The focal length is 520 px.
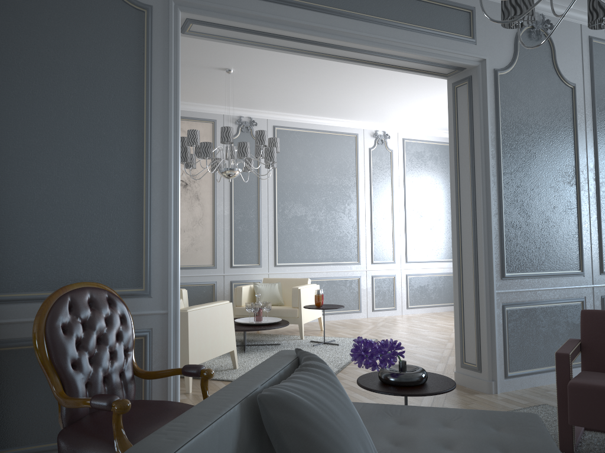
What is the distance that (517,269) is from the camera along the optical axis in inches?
141

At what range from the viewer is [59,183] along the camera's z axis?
2.39m

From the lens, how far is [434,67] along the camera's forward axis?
11.7ft

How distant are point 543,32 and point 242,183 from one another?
3.87m

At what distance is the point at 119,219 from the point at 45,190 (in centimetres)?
34

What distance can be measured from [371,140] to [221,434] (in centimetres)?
686

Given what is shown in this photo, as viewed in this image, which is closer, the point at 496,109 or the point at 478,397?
the point at 478,397

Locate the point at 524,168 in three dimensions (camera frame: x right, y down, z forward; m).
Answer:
(1.56, -0.34, 3.66)

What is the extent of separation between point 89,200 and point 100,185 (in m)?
0.09

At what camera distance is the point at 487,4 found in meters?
3.61

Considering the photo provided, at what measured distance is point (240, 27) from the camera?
9.48ft

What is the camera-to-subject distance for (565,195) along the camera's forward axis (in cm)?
382

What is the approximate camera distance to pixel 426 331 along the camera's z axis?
6.00m

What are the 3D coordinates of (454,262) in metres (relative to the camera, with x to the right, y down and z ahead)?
(1.08, 0.32, 3.73)

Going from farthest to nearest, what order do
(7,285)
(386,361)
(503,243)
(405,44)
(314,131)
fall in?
(314,131)
(503,243)
(405,44)
(7,285)
(386,361)

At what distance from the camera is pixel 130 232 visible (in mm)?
2504

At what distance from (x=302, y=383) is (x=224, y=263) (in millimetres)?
5408

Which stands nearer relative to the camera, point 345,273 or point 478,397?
point 478,397

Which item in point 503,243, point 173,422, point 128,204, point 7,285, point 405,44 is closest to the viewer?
point 173,422

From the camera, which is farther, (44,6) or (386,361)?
(44,6)

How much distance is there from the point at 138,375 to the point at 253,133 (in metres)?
4.75

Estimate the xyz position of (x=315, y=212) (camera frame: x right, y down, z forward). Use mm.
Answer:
(178, -64, 7032)

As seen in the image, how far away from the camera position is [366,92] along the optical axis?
600 cm
